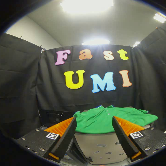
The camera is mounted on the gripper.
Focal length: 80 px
The green polo shirt at <105, 120> sits 31.5 cm from the camera.
The depth of the spot at pixel <108, 102> is 100.7 cm.
Checking the spot at pixel <144, 57> against the handle at <58, 114>, the one with less depth is the handle at <58, 114>.
The depth of the spot at pixel <43, 41> is 161.8 cm.
